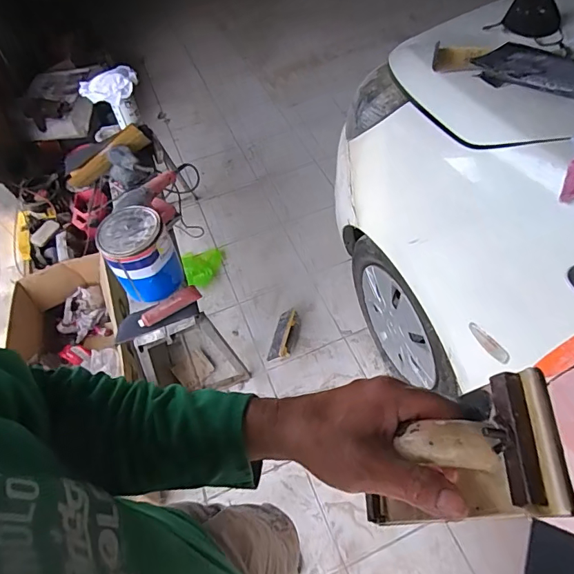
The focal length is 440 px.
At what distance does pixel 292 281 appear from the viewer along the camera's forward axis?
1.915m

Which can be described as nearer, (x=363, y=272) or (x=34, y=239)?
(x=363, y=272)

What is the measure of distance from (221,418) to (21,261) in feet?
7.647

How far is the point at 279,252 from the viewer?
2.009 metres

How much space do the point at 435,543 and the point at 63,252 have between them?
75.07 inches

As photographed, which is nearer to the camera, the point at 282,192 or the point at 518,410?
the point at 518,410

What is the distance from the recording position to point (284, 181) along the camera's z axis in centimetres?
226.9

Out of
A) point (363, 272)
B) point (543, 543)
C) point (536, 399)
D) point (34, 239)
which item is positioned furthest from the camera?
point (34, 239)

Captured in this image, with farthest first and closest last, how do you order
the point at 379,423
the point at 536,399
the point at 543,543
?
1. the point at 379,423
2. the point at 536,399
3. the point at 543,543

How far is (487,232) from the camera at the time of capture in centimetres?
86.8

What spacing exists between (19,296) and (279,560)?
157.6 centimetres

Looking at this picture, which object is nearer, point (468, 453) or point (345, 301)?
point (468, 453)

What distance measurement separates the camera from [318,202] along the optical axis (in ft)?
6.888

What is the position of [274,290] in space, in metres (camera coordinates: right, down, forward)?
(-0.051, 0.008, 1.910)

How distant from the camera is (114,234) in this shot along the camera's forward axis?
1.195 metres

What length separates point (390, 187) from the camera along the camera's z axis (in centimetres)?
105.9

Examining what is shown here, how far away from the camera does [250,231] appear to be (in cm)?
212.8

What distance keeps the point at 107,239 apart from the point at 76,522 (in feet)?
3.387

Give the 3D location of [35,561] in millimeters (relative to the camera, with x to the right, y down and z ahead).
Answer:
(-122, 132, 228)

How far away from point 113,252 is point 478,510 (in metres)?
1.052

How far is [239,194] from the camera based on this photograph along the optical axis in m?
2.287

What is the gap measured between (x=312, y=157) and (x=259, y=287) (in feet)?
2.691

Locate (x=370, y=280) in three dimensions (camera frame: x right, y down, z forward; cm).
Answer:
(26.9, -2.7, 142.4)
